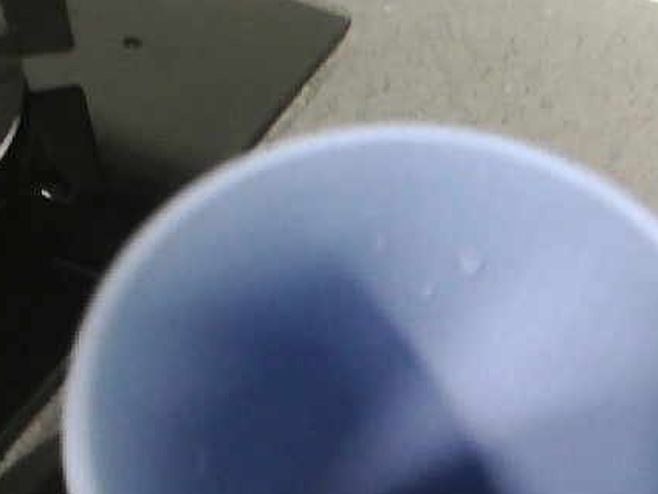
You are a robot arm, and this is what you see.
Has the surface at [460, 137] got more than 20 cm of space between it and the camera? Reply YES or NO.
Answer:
NO
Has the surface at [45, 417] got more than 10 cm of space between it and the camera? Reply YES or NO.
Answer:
YES
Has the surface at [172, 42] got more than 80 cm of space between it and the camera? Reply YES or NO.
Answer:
NO
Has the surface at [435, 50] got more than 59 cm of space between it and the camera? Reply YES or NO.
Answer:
NO
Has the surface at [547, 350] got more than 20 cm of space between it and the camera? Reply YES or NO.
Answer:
NO
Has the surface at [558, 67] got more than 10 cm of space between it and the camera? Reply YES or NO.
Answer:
YES
